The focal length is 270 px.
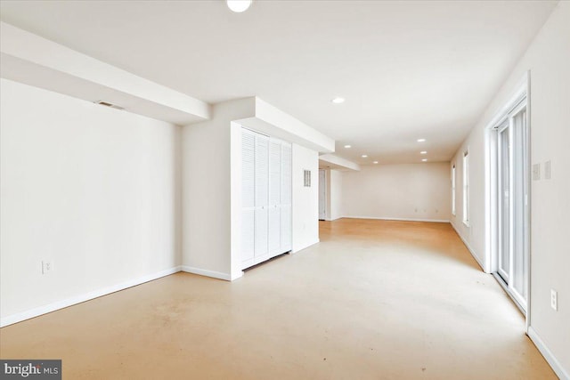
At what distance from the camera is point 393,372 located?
6.00 ft

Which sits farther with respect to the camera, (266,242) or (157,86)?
(266,242)

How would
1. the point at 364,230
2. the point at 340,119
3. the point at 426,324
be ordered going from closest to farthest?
the point at 426,324 → the point at 340,119 → the point at 364,230

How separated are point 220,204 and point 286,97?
1720 mm

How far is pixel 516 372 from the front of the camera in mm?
1828

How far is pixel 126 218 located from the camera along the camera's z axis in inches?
138

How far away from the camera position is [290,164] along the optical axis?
537 cm

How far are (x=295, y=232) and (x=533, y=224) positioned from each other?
12.7ft

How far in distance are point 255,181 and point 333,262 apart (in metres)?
1.97

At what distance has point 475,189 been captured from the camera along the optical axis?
5.02m

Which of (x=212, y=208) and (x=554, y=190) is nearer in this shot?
(x=554, y=190)

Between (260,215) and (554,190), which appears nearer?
(554,190)

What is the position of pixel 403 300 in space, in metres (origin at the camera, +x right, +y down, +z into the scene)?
(1.33, 1.25, 3.08)

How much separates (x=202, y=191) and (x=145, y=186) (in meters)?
0.76

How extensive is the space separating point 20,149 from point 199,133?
1.98 metres

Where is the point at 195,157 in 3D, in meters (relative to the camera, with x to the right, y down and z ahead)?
(-1.35, -0.50, 4.10)

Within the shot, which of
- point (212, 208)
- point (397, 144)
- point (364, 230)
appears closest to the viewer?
point (212, 208)

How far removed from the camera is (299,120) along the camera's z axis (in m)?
4.71

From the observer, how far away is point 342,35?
7.00 feet

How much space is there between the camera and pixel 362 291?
3367 mm

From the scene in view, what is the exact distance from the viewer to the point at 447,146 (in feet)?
24.0

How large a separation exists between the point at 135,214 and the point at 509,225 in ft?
15.8

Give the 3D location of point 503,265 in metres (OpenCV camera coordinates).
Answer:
(3.06, 1.06, 3.81)
